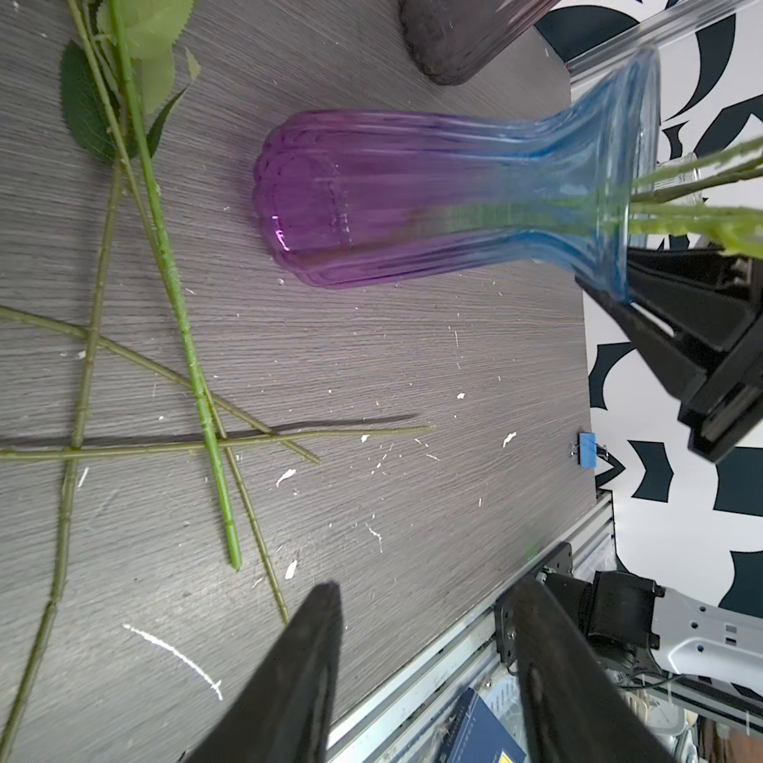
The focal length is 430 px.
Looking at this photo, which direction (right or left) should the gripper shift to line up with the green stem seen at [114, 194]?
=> Left.
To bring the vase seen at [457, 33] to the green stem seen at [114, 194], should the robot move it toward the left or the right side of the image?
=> Left.
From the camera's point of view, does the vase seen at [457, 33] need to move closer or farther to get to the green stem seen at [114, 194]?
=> Closer.
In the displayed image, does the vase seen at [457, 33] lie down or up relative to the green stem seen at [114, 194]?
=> Up.
